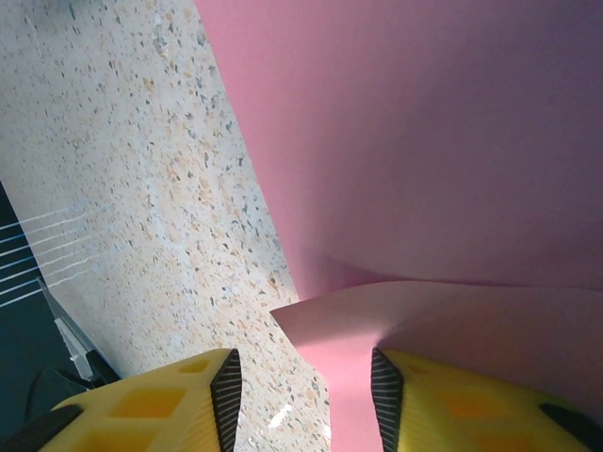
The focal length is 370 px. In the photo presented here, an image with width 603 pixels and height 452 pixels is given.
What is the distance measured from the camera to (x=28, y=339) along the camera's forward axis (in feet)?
1.852

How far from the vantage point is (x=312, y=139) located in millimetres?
82

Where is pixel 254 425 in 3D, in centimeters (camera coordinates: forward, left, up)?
(16.8, 2.2, -8.9)

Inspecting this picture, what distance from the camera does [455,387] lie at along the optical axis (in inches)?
2.73

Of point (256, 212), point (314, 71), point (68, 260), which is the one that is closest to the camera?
point (314, 71)

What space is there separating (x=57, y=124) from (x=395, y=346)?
221mm

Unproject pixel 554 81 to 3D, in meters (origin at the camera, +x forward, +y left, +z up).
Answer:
(0.049, -0.034, 0.020)

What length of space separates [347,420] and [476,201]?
0.265ft

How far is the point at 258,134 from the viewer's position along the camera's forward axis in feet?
0.305

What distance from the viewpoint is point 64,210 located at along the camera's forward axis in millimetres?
274

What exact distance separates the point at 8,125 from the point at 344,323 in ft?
1.130

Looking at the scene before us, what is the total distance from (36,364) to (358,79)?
28.21 inches

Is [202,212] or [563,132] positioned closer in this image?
[563,132]

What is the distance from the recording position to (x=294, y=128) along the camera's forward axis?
0.084 metres

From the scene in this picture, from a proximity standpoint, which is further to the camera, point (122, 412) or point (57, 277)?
point (57, 277)

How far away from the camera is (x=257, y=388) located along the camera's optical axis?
0.492ft

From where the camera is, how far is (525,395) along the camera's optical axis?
65 millimetres

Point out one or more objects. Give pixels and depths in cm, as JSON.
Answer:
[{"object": "sheet", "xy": [425, 141], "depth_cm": 6.4}]
